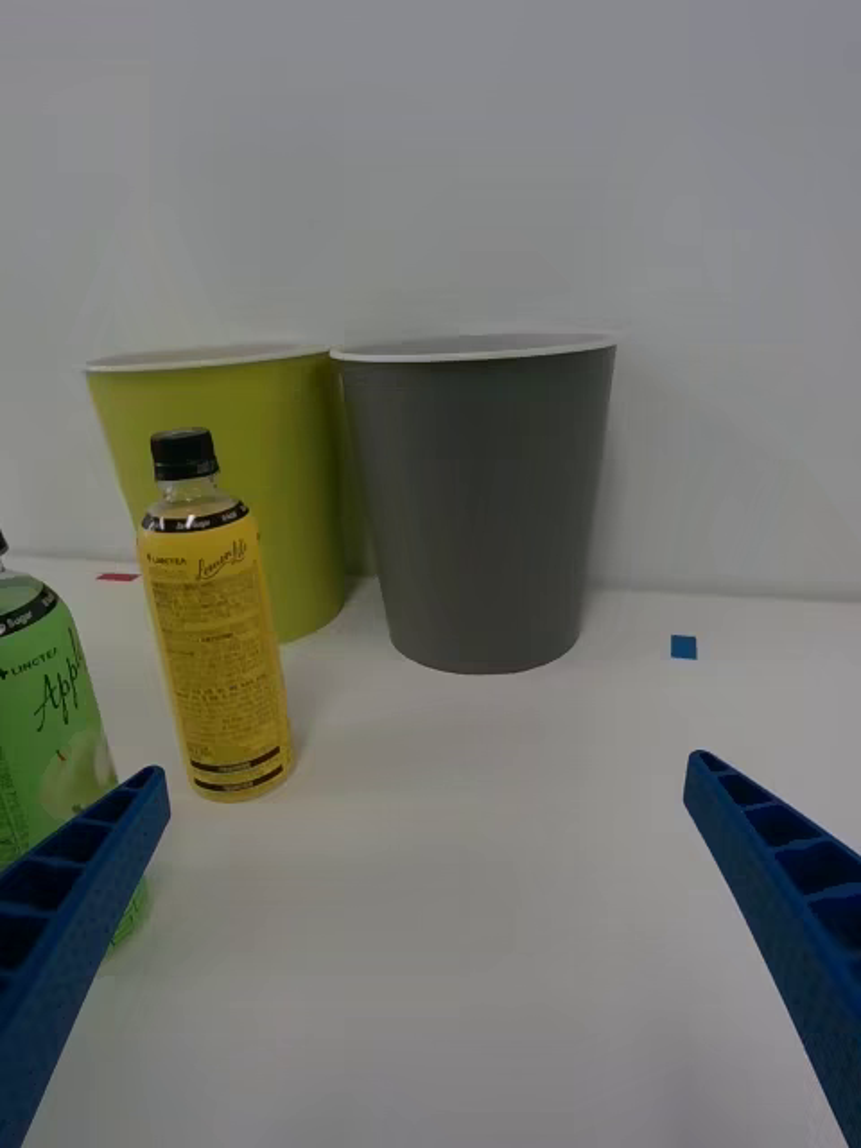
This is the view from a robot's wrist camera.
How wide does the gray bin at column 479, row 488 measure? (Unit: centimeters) About 15.8 centimeters.
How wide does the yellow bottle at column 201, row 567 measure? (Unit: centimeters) About 5.8 centimeters.
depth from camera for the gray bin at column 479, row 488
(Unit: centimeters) I'd say 45.2 centimeters.
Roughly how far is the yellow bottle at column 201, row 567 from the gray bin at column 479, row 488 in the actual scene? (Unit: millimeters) Best guess: 187 millimeters.
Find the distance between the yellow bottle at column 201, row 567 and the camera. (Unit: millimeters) 346 millimeters.
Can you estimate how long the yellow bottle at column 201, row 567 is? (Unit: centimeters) 20.5 centimeters, roughly.
